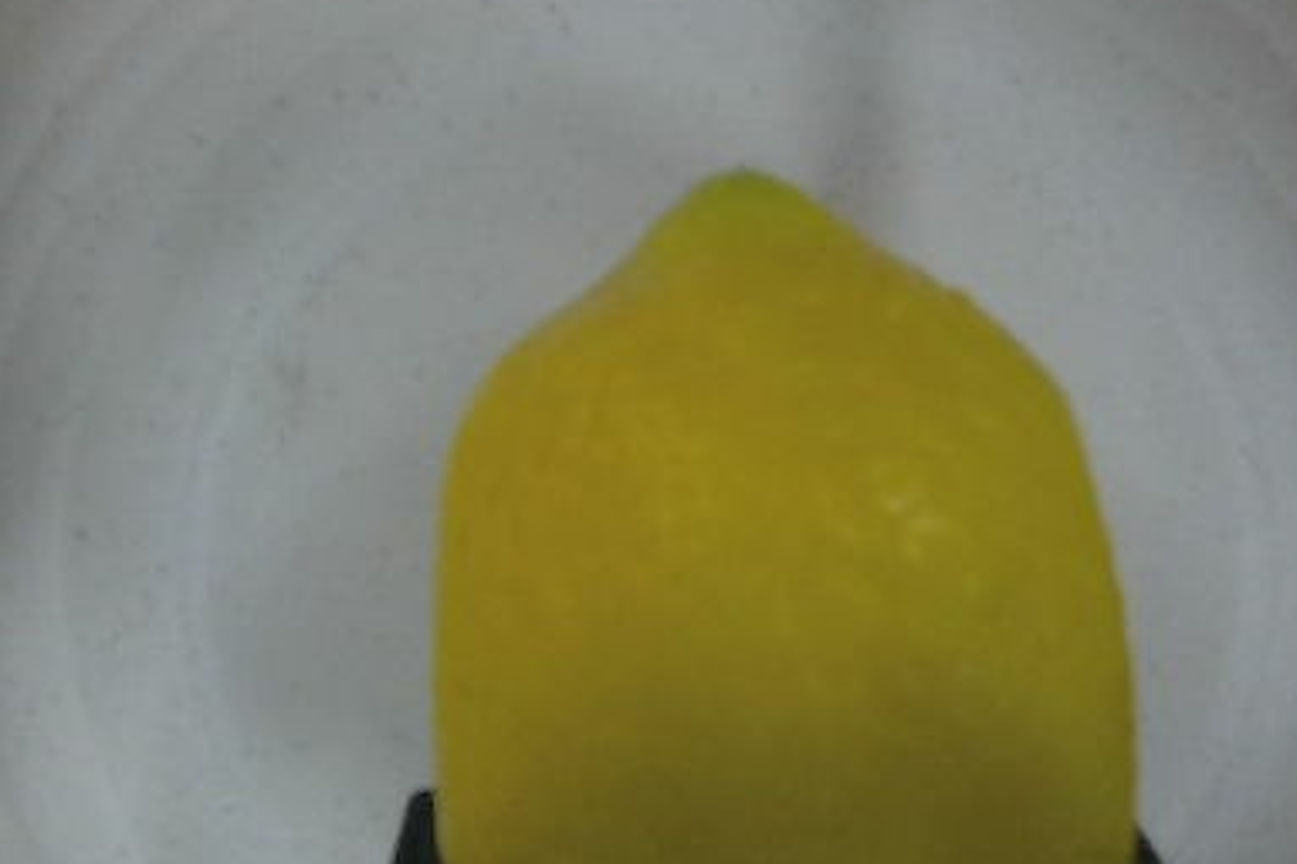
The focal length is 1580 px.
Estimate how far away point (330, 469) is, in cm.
16.9
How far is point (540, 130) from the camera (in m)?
0.163
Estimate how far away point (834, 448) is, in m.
0.117
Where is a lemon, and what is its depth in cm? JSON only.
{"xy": [783, 689], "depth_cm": 11.5}
